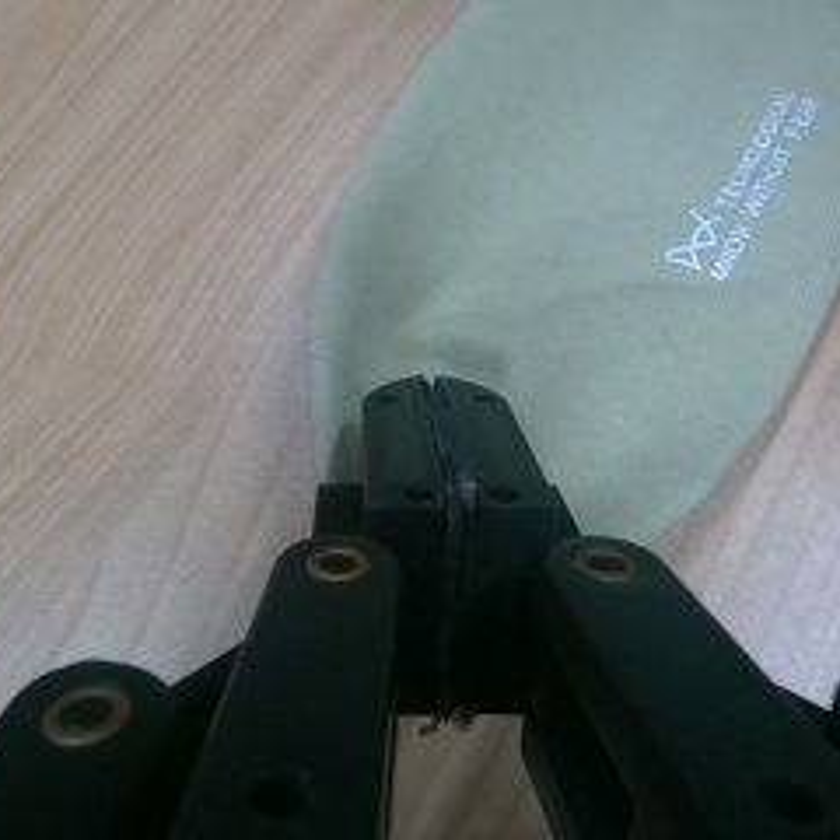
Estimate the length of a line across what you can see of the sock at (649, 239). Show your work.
True size ~ 7.6 cm
Opposite edges: (391, 119), (816, 317)
Size in the image = sqrt((816 - 391)**2 + (317 - 119)**2) = 469 px
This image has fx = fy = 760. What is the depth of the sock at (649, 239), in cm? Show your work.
Depth = focal length * true size / size in the image = 760 * 7.6 / 469 = 12.3 cm
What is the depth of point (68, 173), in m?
0.148
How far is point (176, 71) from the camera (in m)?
0.156
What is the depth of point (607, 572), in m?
0.071
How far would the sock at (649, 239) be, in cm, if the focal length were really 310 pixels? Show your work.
Depth = focal length * true size / size in the image = 310 * 7.6 / 469 = 5.0 cm
